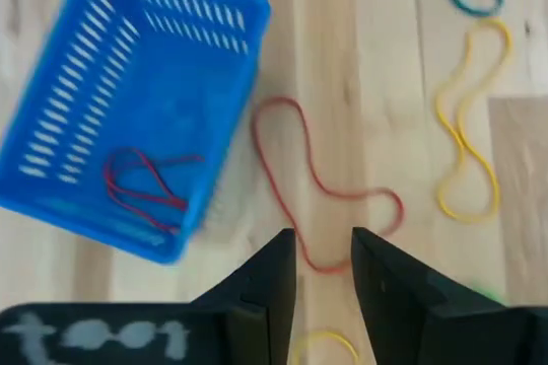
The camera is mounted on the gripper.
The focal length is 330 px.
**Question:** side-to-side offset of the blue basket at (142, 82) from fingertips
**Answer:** left 4.8 inches

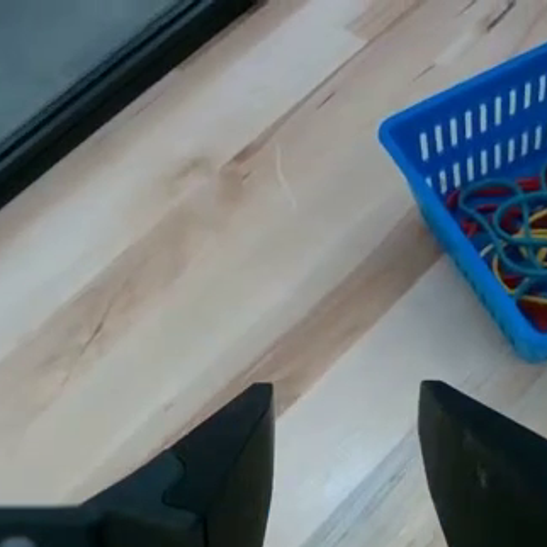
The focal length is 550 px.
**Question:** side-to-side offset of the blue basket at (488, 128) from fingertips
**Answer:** right 2.8 inches

